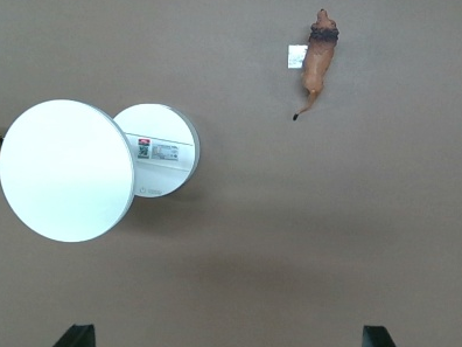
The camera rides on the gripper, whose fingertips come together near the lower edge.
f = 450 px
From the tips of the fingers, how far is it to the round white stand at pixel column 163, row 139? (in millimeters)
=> The distance separating the round white stand at pixel column 163, row 139 from the fingertips is 429 millimeters.
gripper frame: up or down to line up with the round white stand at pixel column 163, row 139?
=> To aim directly at the round white stand at pixel column 163, row 139, the end effector must shift, in its own frame, up.
